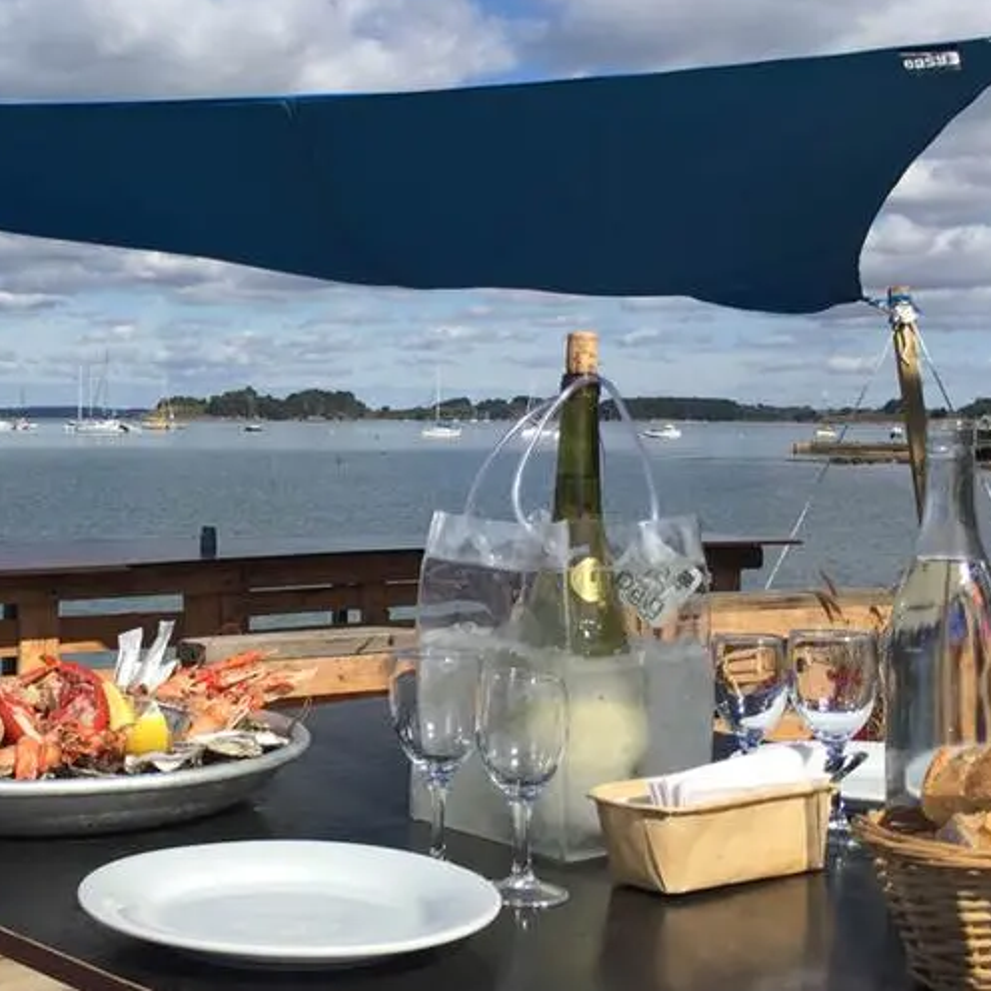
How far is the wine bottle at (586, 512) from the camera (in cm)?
161.5
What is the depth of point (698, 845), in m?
1.413
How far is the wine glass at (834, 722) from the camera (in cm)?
156.4
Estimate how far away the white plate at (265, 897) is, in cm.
133.3
